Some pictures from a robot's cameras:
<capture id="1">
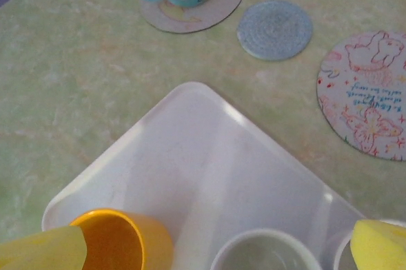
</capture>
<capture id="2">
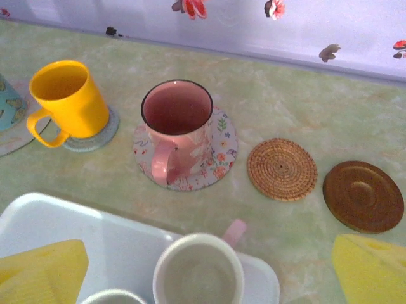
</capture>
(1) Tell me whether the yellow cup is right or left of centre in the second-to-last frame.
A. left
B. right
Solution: A. left
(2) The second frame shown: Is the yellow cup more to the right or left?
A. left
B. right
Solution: A. left
